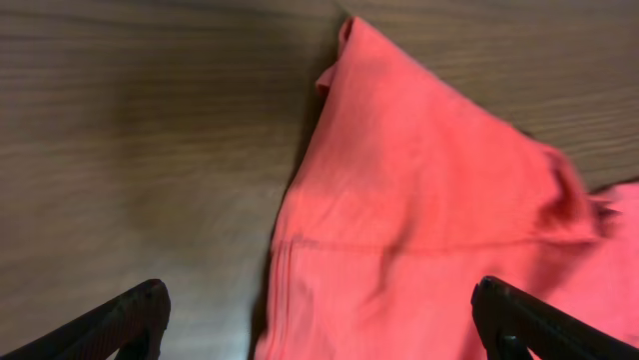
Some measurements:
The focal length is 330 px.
Of the pair the spot at pixel (373, 111) and the spot at pixel (617, 263), the one farther out is the spot at pixel (617, 263).
The depth of the spot at pixel (372, 251) is 8 inches.
Looking through the camera, the spot at pixel (260, 294) is about 7 inches away.
The distance separating the spot at pixel (15, 219) and the spot at pixel (372, 251) is roughly 7 inches.
The estimated depth of the spot at pixel (15, 219) from the camera is 6 inches.
As far as I can tell, the spot at pixel (270, 295) is 7 inches from the camera.
The spot at pixel (327, 85) has a depth from the camera of 8 inches.
The distance from the spot at pixel (327, 85) to the spot at pixel (260, 294) is 5 inches.
